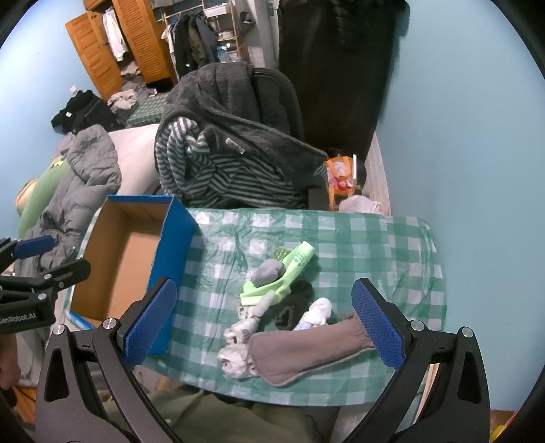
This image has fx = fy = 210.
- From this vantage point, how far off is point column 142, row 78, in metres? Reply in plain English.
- About 1.799 m.
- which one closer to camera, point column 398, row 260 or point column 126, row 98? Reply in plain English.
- Point column 398, row 260, by the look of it.
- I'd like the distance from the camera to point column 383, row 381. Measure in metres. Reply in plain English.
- Close to 0.252 m.
